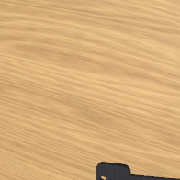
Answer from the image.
The picture puts the key located at 124,179 at a depth of 13.0 cm.
Measured from the camera, the surface at 145,28 is 11.4 cm away.
From the look of it, the surface at 62,85 is 13.4 cm from the camera.
The direct distance between the key located at 124,179 and the surface at 129,44 works out to 7.2 cm.
